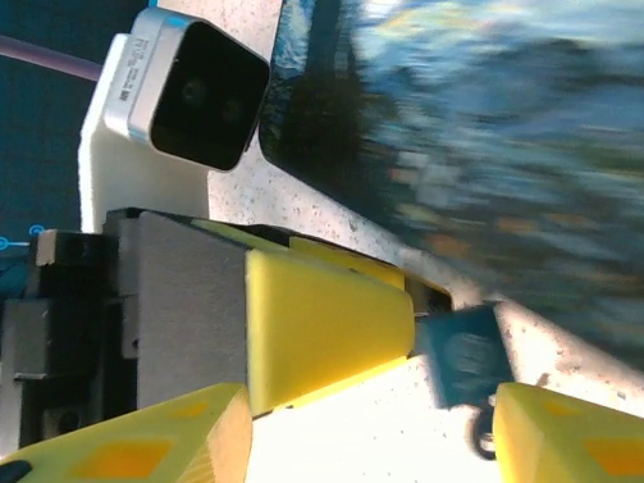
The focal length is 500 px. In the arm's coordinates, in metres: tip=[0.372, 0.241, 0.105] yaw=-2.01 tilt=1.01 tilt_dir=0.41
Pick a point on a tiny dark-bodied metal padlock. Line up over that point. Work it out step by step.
Tiny dark-bodied metal padlock: at (465, 355)
Spot straight below the gripper: (611, 359)
Gap right in the picture ≈ -0.022 m
Gap up in the picture ≈ 0.003 m
Picture right, in the arm's axes = (cos(yaw), sin(yaw)) = (cos(-2.01), sin(-2.01)) = (-0.425, -0.905)
Picture up, in the arm's axes = (-sin(yaw), cos(yaw)) = (0.905, -0.425)
Move = gap right × picture right + gap up × picture up = -0.022 × (-0.425, -0.905) + 0.003 × (0.905, -0.425) = (0.012, 0.019) m
New position = tip + move = (0.372, 0.241) + (0.012, 0.019) = (0.384, 0.260) m
Length of the move = √(0.012² + 0.019²) = 0.022 m
Lined up to begin with (within 0.02 m)? 0.022 ≥ 0.02, so no
